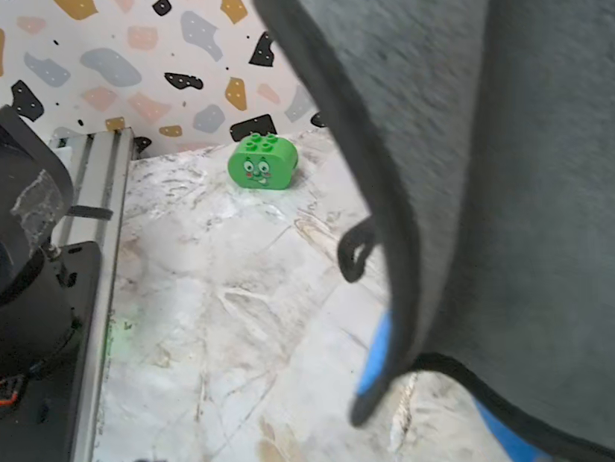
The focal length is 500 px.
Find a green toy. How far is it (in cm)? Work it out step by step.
Location: (266, 155)
Endpoints: (229, 160), (297, 163)
Apparent size = √((297 - 229)² + (163 - 160)²) = 68 px
True size ≈ 6.5 cm
Distance from the camera = focal length × true size / apparent size = 500 × 6.5 / 68 = 47.8 cm
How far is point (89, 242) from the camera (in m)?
0.42
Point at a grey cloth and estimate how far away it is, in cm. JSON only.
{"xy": [460, 0], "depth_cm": 8.4}
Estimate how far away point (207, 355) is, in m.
0.34
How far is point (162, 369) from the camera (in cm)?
33.3
